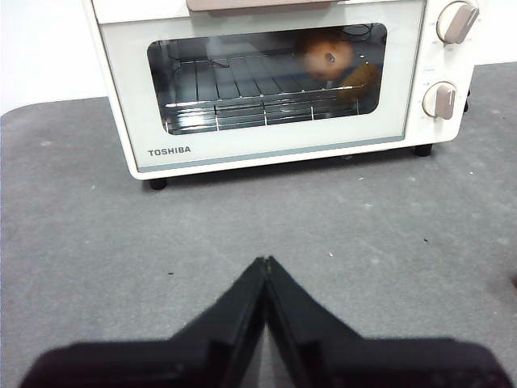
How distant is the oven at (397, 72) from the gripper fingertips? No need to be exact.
Distance from the claw tips to the oven at (397, 72) is estimated at 31 centimeters.
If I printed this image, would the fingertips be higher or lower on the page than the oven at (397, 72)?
The fingertips are lower in the image.
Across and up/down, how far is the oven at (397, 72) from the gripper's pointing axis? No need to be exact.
In the gripper's own frame, pointing the fingers straight at the oven at (397, 72) calls for a shift of 13 centimeters to the right and 6 centimeters up.
